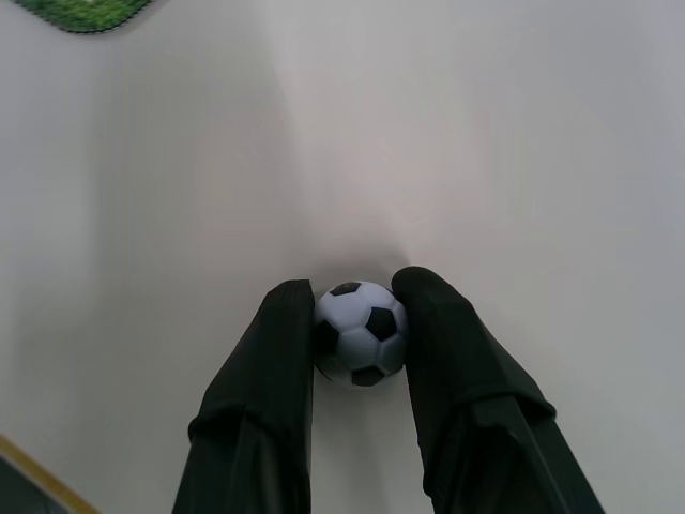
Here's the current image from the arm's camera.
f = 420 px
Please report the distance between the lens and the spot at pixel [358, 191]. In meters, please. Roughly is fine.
approx. 0.12 meters

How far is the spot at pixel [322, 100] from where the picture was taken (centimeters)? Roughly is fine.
approx. 12 centimeters

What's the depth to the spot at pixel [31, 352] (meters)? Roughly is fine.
approx. 0.10 meters

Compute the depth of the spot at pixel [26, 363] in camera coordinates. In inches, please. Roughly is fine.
approx. 4 inches

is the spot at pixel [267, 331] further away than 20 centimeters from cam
no

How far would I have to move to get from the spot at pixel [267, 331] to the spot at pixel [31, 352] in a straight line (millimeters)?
approx. 67 millimeters

